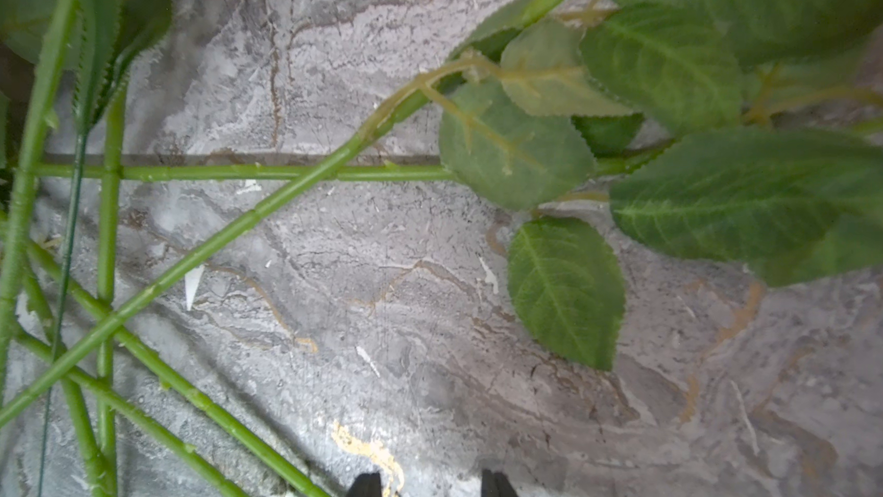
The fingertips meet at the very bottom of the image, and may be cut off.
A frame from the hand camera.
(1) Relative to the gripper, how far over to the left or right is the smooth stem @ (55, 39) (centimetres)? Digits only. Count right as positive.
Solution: -12
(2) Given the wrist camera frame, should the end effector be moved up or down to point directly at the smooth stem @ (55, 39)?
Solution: up
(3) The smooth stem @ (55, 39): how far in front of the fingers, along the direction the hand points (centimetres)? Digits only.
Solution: 7
